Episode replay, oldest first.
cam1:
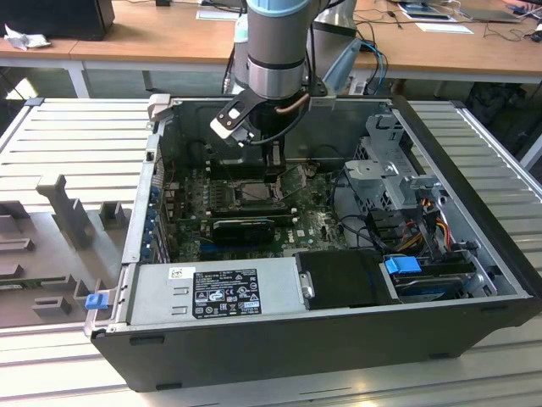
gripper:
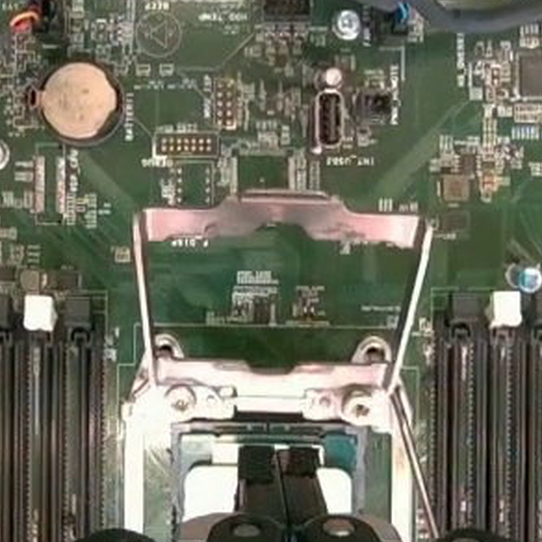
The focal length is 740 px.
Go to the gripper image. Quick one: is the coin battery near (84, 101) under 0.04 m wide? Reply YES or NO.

YES

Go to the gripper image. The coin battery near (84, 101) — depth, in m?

approx. 0.193 m

